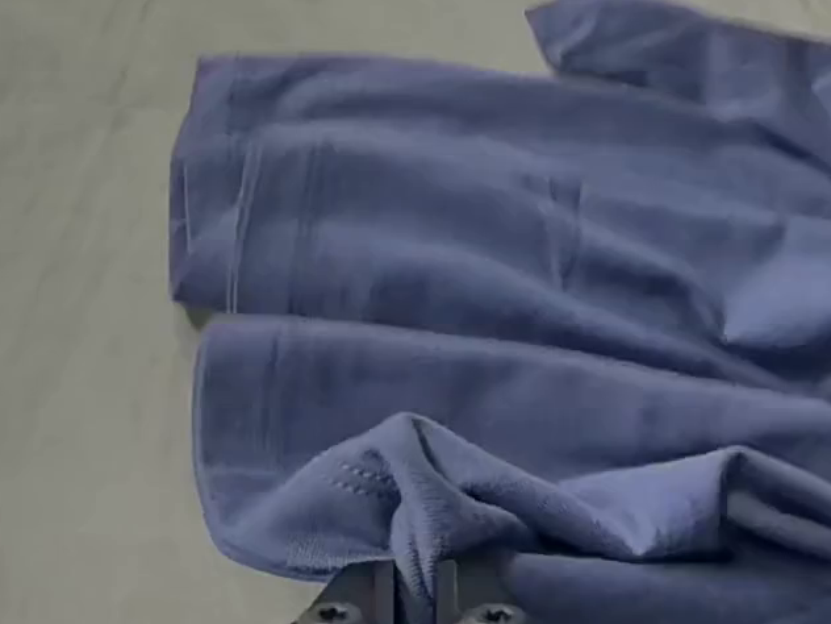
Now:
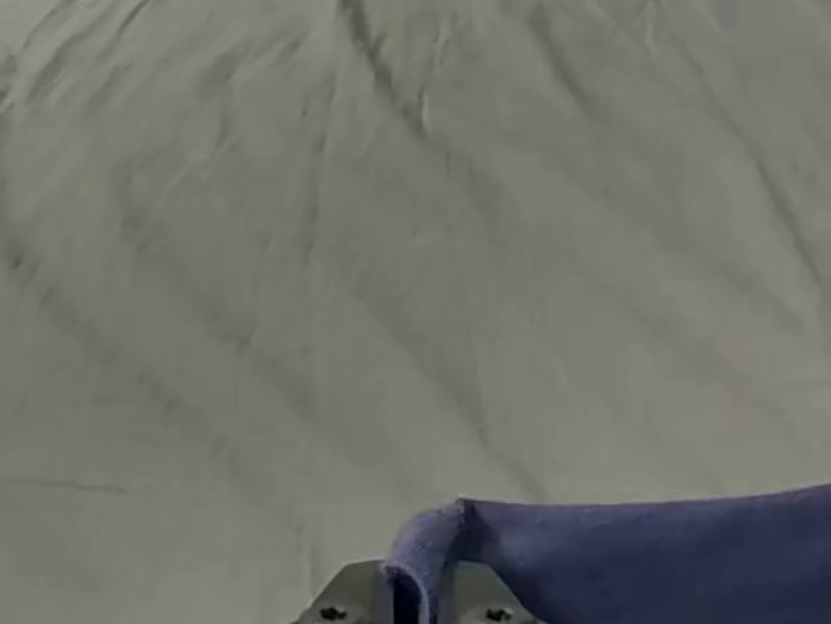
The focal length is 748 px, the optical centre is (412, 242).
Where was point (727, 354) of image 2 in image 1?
out of view
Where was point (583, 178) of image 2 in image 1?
out of view
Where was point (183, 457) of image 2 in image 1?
out of view
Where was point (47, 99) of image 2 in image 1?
out of view
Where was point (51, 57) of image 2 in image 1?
out of view
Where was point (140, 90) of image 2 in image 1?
out of view
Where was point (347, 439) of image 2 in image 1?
out of view
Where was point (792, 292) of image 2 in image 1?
out of view
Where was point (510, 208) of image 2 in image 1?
out of view
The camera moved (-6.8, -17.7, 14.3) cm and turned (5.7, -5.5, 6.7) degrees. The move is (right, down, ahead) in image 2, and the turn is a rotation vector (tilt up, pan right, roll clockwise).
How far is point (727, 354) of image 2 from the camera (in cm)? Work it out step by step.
In image 1: out of view, so can't triangulate
Depth ~ 26.1 cm
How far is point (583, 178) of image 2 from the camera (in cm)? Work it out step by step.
In image 1: out of view, so can't triangulate
Depth ~ 34.1 cm
